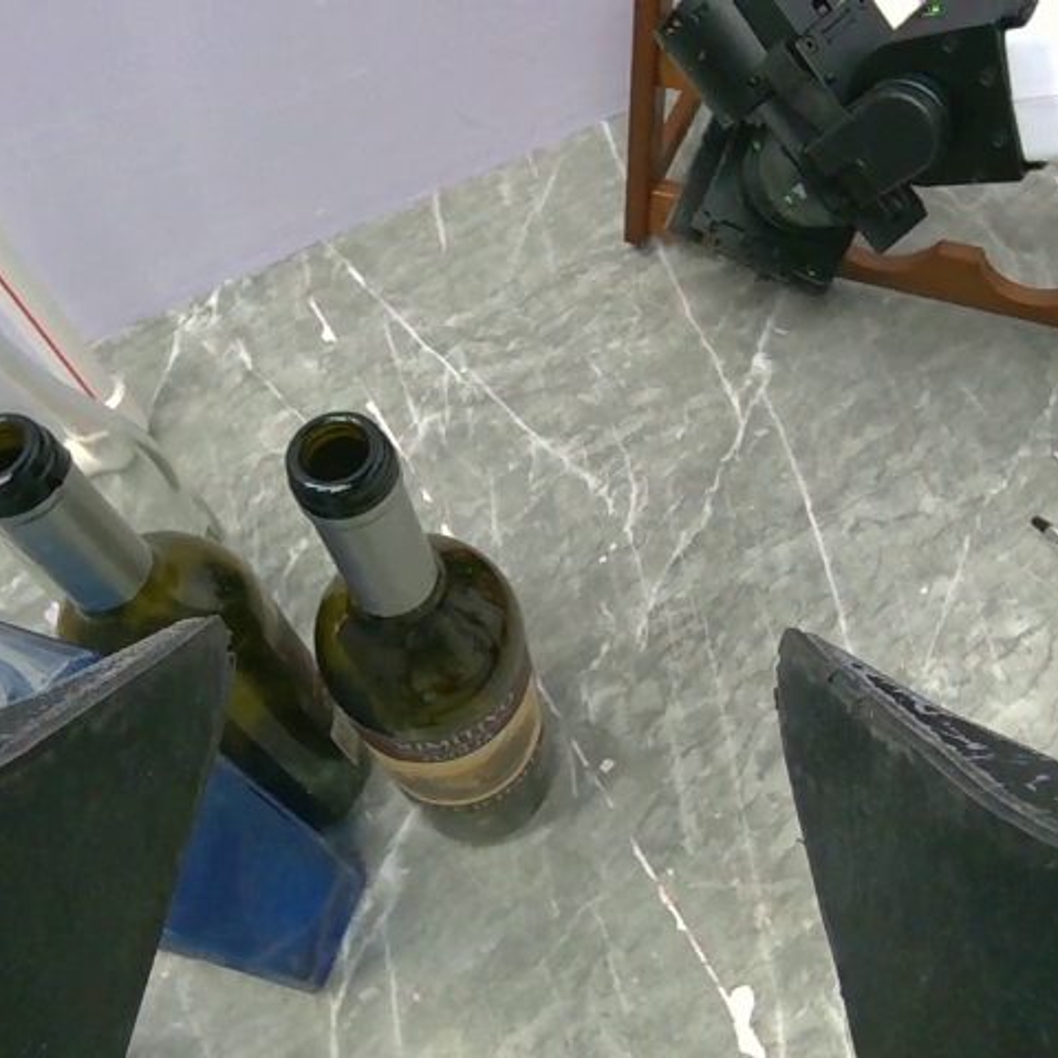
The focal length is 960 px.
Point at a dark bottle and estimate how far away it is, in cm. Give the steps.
Location: (422, 649)
Edge pixels: (315, 648), (517, 602)
Span in the image = sqrt((517 - 315)^2 + (648 - 602)^2) = 207 px
Real span: about 7.2 cm
Depth = focal length * real span / span in the image = 960 * 7.2 / 207 = 33.4 cm
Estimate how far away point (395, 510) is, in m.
0.258
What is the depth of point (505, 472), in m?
0.591
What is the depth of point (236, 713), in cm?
36.1
